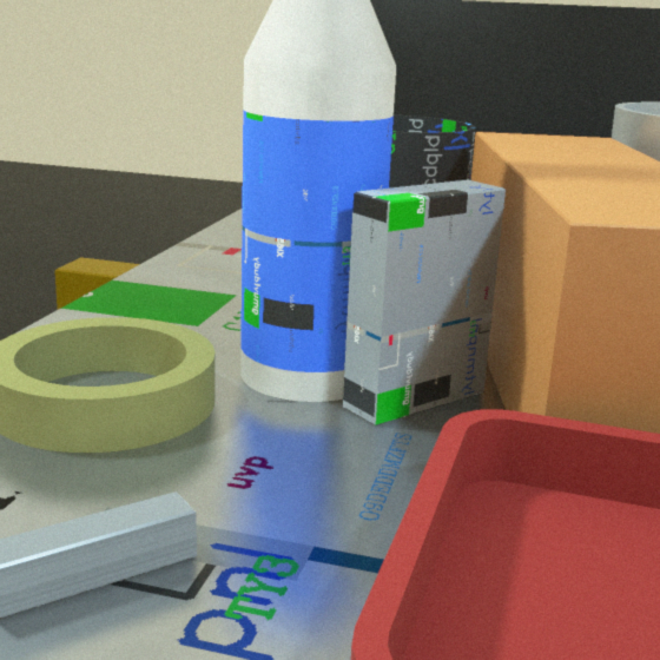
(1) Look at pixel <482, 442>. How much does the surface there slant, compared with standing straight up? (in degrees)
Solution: 0
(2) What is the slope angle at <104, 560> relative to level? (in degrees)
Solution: 90
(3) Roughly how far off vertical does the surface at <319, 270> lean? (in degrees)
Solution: 0
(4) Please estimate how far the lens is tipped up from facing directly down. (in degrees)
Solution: 70
